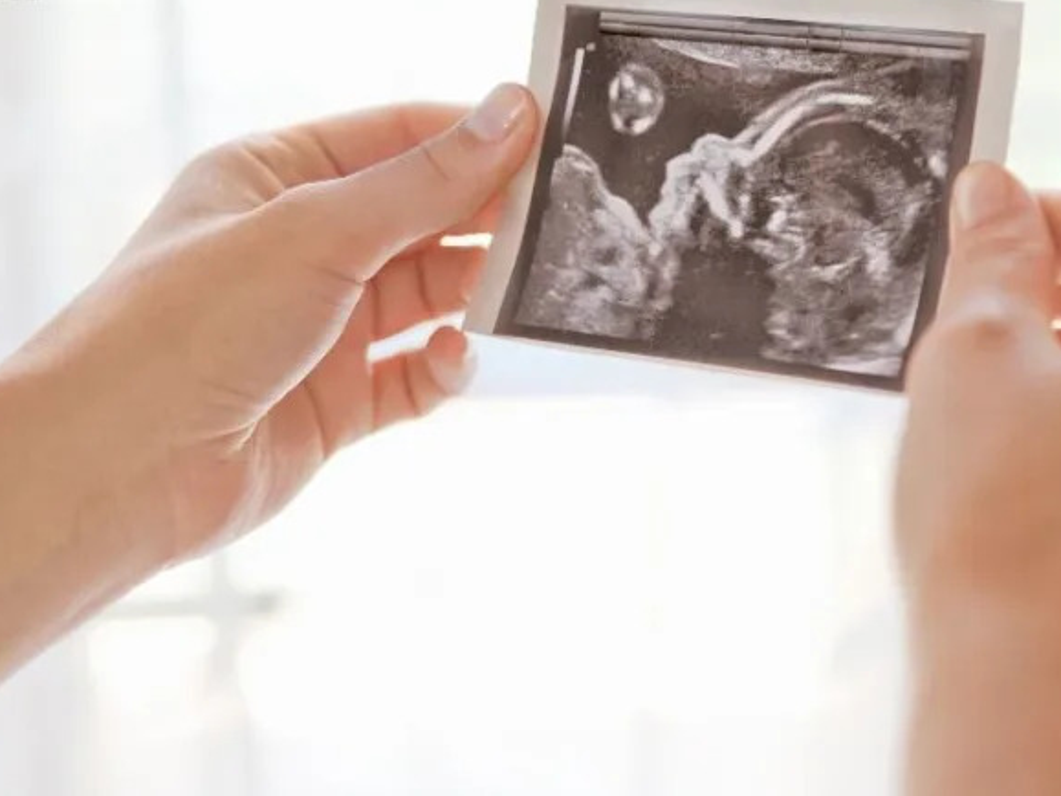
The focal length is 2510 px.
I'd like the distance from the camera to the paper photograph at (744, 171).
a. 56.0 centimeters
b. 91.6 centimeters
a.
